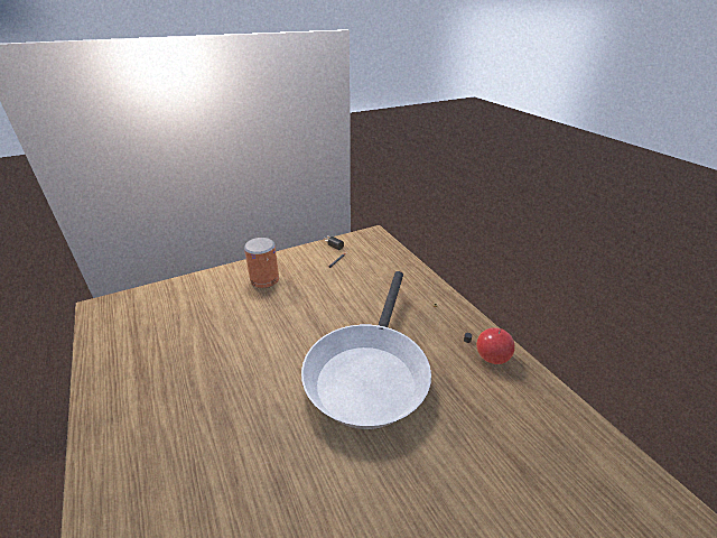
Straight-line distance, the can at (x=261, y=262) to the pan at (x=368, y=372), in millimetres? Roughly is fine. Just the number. 378
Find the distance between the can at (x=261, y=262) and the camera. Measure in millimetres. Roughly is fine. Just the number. 977
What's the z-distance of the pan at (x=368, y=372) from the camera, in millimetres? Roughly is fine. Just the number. 800
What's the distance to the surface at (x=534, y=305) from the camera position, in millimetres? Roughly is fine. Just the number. 2248
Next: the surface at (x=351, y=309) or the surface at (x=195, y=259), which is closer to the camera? surface at (x=351, y=309)
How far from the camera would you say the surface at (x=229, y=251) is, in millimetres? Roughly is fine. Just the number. 1353
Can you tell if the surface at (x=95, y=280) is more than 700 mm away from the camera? Yes.
